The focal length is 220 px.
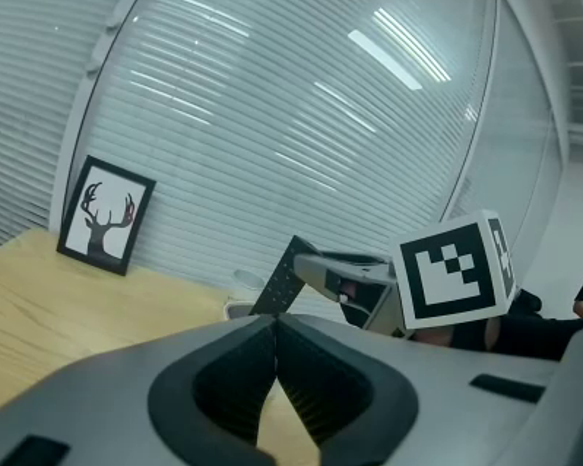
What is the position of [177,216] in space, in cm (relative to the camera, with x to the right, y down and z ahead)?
(-26.1, -3.2, 46.7)

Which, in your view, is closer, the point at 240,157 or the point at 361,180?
the point at 240,157

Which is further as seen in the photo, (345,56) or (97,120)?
(345,56)

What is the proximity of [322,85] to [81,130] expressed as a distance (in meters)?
0.557

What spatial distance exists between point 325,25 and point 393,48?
0.226 m

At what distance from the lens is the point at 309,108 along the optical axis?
1.548 ft

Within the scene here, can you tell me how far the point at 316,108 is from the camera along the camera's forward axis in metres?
0.477

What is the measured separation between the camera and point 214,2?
11.89 inches

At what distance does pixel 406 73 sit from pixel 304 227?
553mm

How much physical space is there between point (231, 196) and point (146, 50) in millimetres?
376

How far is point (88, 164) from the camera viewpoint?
0.319 metres

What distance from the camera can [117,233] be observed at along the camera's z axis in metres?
0.365

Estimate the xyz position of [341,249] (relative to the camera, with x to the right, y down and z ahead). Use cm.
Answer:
(15.0, 5.0, 66.3)

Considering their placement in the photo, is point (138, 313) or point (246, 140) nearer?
point (138, 313)

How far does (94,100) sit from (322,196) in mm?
582

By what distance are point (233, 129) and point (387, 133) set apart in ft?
1.425

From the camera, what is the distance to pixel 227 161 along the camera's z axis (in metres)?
0.459

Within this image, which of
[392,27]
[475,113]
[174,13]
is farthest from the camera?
[475,113]

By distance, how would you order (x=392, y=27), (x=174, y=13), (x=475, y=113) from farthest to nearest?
(x=475, y=113), (x=392, y=27), (x=174, y=13)

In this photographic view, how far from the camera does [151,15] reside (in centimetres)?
27.2

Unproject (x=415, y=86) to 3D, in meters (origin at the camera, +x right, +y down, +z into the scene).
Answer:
(0.390, -0.435, 0.540)

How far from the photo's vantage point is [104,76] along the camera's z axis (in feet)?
0.960

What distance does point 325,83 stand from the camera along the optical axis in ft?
1.505
